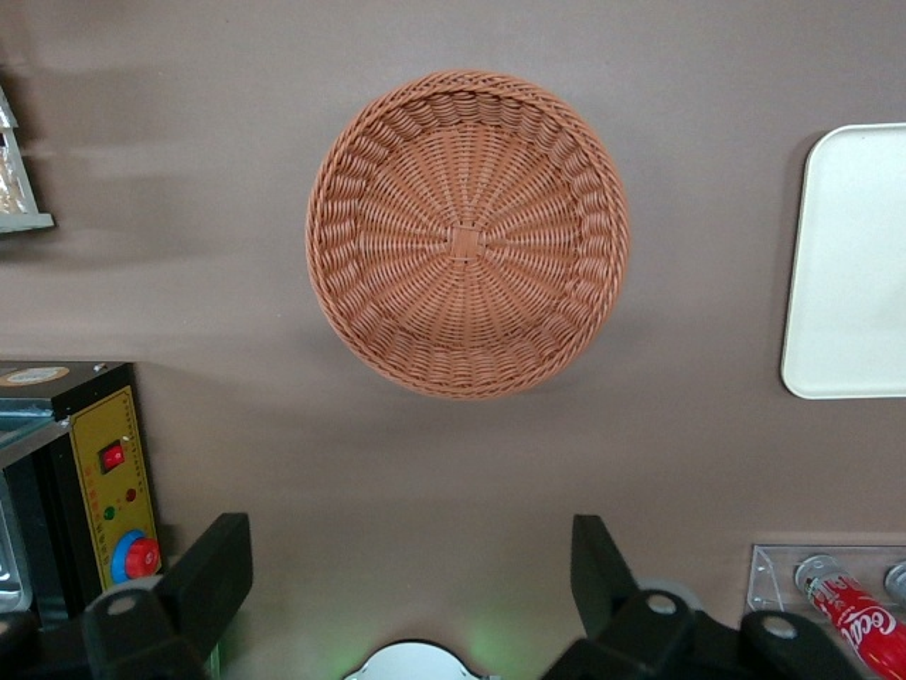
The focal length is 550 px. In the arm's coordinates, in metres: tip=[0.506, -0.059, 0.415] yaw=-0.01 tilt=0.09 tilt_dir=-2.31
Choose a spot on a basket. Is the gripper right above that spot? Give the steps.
Basket: at (467, 247)
Spot straight below the gripper: (466, 305)
Error right in the image ≈ 0.002 m
Error up in the image ≈ 0.058 m
Image right, in the arm's axes = (cos(yaw), sin(yaw)) = (cos(-0.01), sin(-0.01)) = (1.000, -0.010)
Image up, in the arm's axes = (-sin(yaw), cos(yaw)) = (0.010, 1.000)
Move = error right × image right + error up × image up = 0.002 × (1.000, -0.010) + 0.058 × (0.010, 1.000) = (0.003, 0.058) m
New position = tip + move = (0.506, -0.059) + (0.003, 0.058) = (0.509, -0.001) m
Distance to move = √(0.003² + 0.058²) = 0.058 m
Lined up (within 0.02 m)? 0.058 ≥ 0.02, so no
